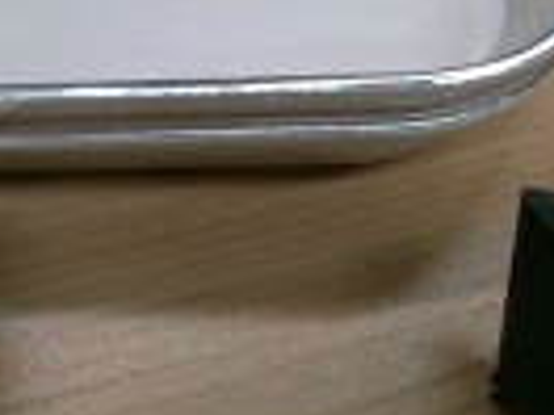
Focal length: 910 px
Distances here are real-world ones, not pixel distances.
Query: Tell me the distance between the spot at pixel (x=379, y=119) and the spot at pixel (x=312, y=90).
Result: 0.4 inches.
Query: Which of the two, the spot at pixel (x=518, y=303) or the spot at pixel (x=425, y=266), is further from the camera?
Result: The spot at pixel (x=425, y=266).
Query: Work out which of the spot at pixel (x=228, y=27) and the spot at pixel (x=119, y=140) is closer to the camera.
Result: The spot at pixel (x=119, y=140).
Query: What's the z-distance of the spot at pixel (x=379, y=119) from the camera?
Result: 4.0 inches.
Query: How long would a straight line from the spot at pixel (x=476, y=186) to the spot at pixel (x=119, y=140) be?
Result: 2.0 inches.
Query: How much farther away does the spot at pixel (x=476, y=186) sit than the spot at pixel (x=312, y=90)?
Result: 1.2 inches.
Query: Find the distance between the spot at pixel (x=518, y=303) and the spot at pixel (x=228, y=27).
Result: 2.3 inches.
